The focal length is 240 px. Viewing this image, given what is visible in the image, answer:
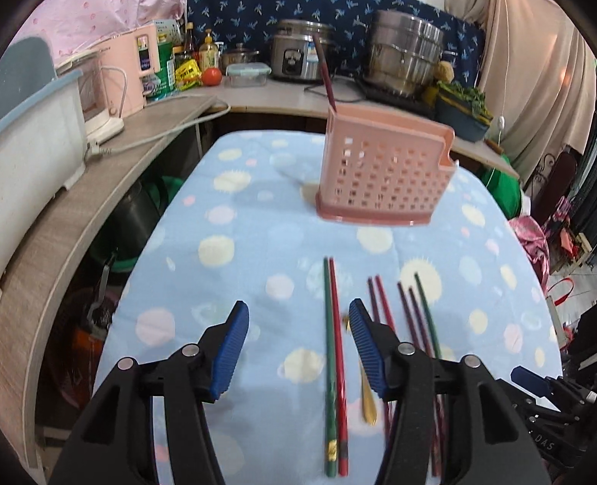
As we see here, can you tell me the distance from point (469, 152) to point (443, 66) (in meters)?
0.422

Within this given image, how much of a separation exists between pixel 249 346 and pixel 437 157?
0.979ft

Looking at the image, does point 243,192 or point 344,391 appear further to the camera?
point 243,192

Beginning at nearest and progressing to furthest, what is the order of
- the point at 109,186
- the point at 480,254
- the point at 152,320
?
the point at 152,320 < the point at 109,186 < the point at 480,254

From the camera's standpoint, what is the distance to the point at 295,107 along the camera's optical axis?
532 millimetres

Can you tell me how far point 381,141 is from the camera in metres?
0.228

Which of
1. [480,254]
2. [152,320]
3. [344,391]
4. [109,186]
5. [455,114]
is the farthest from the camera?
[455,114]

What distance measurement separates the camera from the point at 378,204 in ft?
0.995

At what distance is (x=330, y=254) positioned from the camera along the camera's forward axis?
28.2cm

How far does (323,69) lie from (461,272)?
0.324 meters

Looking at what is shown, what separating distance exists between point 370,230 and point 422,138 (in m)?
0.143

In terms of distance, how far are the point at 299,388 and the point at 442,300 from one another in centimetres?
19.8

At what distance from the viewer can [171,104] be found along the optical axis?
45.8 cm

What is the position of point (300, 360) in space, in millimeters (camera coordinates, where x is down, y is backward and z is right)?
(110, -200, 2)

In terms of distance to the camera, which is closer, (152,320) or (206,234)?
(152,320)

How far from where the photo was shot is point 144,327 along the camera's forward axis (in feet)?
0.651

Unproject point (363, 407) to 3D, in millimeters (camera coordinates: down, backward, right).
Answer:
(151, -170, 60)

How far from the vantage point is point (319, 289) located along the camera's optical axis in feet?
0.825

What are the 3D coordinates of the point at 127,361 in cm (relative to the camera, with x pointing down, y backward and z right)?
(4.4, -6.1, -6.3)

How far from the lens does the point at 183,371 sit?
6.2 cm

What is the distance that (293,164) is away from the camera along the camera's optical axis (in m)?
0.408

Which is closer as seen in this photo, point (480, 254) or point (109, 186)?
point (109, 186)
